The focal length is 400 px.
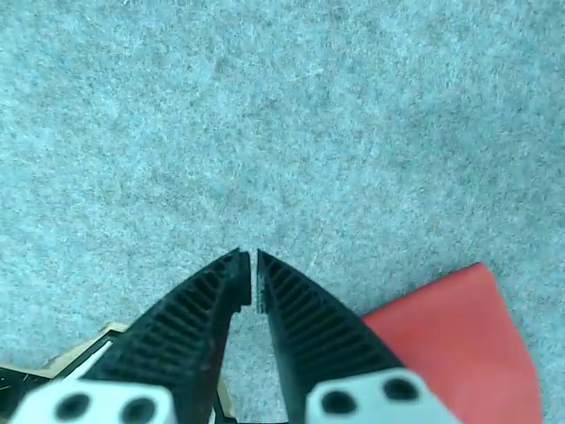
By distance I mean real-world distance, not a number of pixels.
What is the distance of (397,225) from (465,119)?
0.249 ft

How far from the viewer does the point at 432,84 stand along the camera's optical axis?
234 mm

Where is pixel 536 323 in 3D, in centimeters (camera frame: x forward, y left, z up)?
(28.8, -18.6, -8.3)

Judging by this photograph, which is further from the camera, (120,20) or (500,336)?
(500,336)

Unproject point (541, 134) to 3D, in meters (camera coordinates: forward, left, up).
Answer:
(0.245, -0.161, 0.044)

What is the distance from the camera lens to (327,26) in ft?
0.730

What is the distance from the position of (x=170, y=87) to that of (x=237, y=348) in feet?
0.582

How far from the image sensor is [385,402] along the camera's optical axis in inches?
2.95

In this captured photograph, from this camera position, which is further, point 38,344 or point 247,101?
point 38,344

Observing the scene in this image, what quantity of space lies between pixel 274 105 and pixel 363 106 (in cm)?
5.2

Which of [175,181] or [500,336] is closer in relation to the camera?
[175,181]

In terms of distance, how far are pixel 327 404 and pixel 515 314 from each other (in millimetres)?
265

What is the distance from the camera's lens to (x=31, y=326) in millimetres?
272

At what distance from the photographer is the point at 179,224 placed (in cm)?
25.4

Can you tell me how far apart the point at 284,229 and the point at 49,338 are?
0.178 meters

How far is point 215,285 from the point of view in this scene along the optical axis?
0.117 meters

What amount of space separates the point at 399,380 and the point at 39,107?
0.240 metres

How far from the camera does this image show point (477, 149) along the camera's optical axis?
247 millimetres

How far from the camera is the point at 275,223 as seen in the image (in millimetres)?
256

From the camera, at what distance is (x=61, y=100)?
23.1 centimetres

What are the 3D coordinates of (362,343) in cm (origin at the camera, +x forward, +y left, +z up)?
(9.2, -1.9, -3.1)
